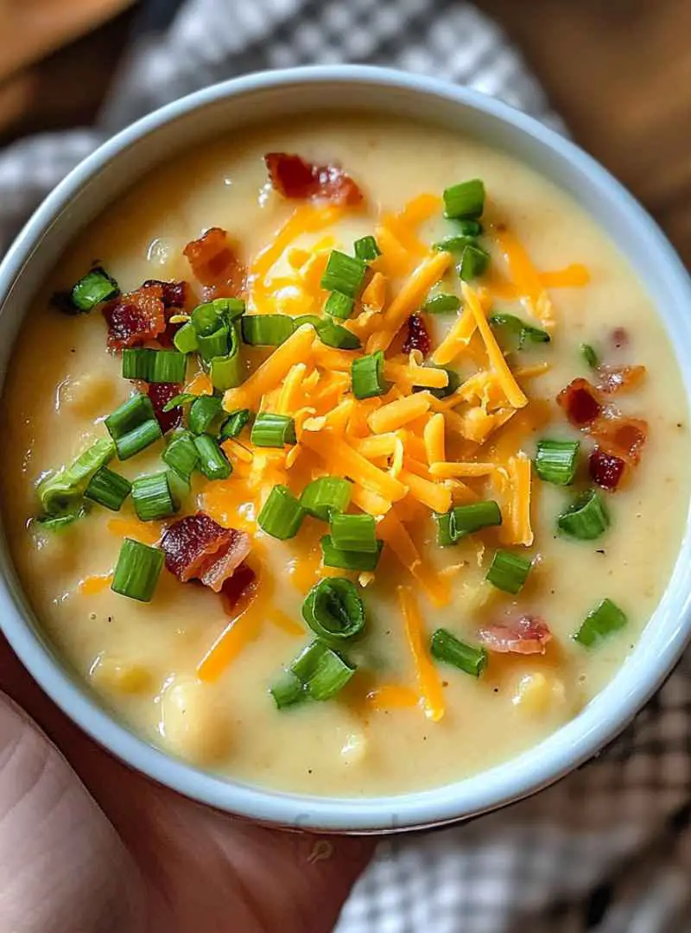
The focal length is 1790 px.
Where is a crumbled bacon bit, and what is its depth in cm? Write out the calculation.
Location: (311, 180)
Endpoints: (267, 166), (362, 196)
Size in the image = sqrt((362 - 267)^2 + (196 - 166)^2) = 100 px
Actual size: about 1.9 cm
Distance from the camera = focal length * actual size / size in the image = 1790 * 1.9 / 100 = 34.0 cm
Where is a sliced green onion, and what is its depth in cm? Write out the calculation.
Location: (73, 479)
Endpoints: (44, 512), (111, 441)
Size in the image = sqrt((111 - 44)^2 + (512 - 441)^2) = 98 px
Actual size: about 1.7 cm
Distance from the camera = focal length * actual size / size in the image = 1790 * 1.7 / 98 = 31.1 cm
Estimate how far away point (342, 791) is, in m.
0.304
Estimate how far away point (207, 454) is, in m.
0.310
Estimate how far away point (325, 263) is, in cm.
32.4
